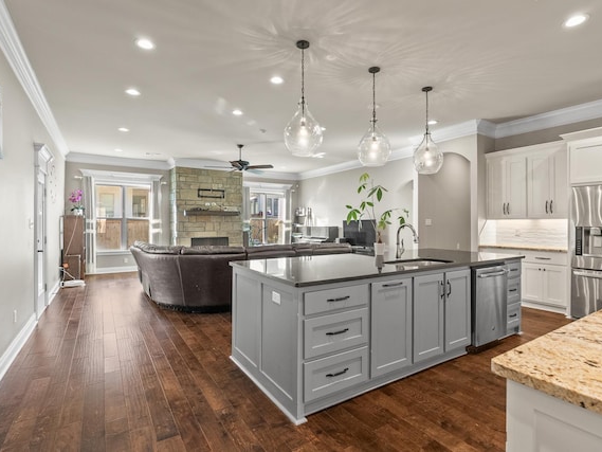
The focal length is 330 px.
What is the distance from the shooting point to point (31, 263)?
4.03 metres

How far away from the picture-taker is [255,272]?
254cm

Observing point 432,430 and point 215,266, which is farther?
point 215,266

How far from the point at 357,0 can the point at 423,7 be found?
0.53 metres

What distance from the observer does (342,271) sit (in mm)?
2493

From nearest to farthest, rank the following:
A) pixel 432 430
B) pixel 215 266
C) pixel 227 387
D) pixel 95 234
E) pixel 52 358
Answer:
pixel 432 430
pixel 227 387
pixel 52 358
pixel 215 266
pixel 95 234

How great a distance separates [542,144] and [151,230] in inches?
341

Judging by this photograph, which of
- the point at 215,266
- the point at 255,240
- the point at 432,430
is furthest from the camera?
the point at 255,240

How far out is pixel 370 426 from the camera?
2.08 m

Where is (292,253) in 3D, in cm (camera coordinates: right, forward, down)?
(-12, 497, 41)

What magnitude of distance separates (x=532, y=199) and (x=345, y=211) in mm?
4830

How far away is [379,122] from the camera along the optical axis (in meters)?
5.31

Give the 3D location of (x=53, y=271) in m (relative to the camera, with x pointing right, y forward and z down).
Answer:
(-4.33, 5.89, 0.80)

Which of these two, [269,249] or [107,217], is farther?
[107,217]

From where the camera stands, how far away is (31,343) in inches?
139

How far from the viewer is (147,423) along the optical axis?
7.01ft

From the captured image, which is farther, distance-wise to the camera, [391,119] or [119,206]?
[119,206]

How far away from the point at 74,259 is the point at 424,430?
708cm

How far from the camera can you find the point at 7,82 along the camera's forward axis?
3099mm

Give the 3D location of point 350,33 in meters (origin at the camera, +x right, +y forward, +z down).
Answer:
(0.43, 2.83, -1.66)

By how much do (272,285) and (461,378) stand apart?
5.86ft

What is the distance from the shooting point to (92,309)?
4881 millimetres

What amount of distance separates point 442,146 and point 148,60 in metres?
4.75
